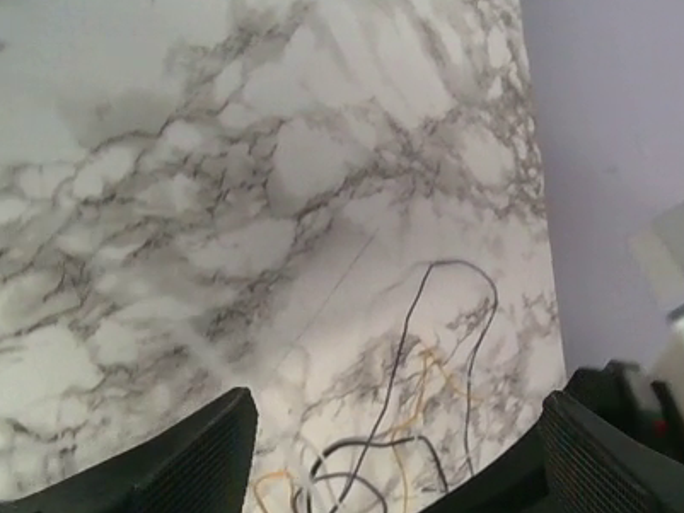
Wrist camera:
which one closer to camera, point (236, 275) or point (517, 67)? Reply in plain English. Answer: Of point (236, 275) and point (517, 67), the camera is closer to point (236, 275).
which one closer to camera, point (227, 290) or point (106, 418)? Reply in plain English. Answer: Of point (227, 290) and point (106, 418), the camera is closer to point (106, 418).
which one closer to camera, point (476, 186) or point (304, 273)? Reply in plain English. Answer: Of point (476, 186) and point (304, 273), the camera is closer to point (304, 273).
If I'm looking through this camera, how far away is point (205, 239)? Report lengths in inches. Reply in plain English. Answer: The range from the camera to point (205, 239) is 12.7 inches.
Can you estimate how far point (227, 290) is from point (236, 275)? Report lengths in inches. Reply in plain English. Answer: The distance separating point (236, 275) and point (227, 290) is roughly 0.4 inches.
Estimate the real-world distance between point (106, 418) and point (205, 239). Report lengths in inches. Reply in plain English. Answer: The distance separating point (106, 418) and point (205, 239) is roughly 3.7 inches.
How far is point (517, 67) away from point (304, 273)? Report lengths in inches. Reply in plain English. Answer: From point (517, 67) to point (304, 273) it is 16.3 inches.
